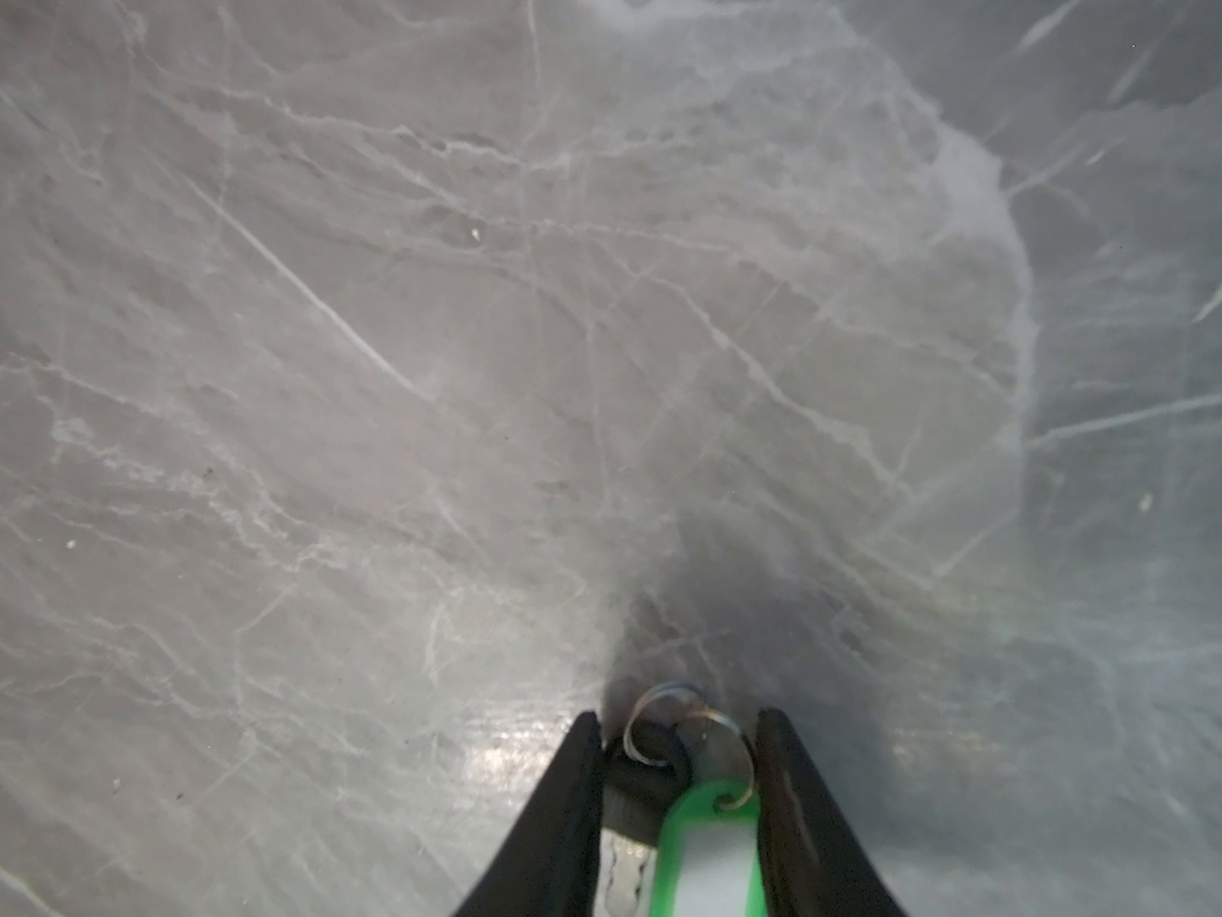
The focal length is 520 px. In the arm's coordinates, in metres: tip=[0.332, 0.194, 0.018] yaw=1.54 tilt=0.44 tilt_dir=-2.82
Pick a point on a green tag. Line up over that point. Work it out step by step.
Green tag: pixel (708, 841)
Spot straight below the gripper: (677, 719)
Gap right in the image ≈ 0.007 m
Gap up in the image ≈ -0.017 m
Image right, in the arm's axes = (cos(yaw), sin(yaw)) = (cos(1.54), sin(1.54)) = (0.031, 1.000)
Image up, in the arm's axes = (-sin(yaw), cos(yaw)) = (-1.000, 0.031)
Move = gap right × image right + gap up × image up = 0.007 × (0.031, 1.000) + (-0.017) × (-1.000, 0.031) = (0.017, 0.006) m
Goal = tip + move = (0.332, 0.194) + (0.017, 0.006) = (0.349, 0.200) m
Length of the move = √(0.017² + 0.006²) = 0.018 m
Lined up to begin with (within 0.02 m)? 0.018 < 0.02, so yes
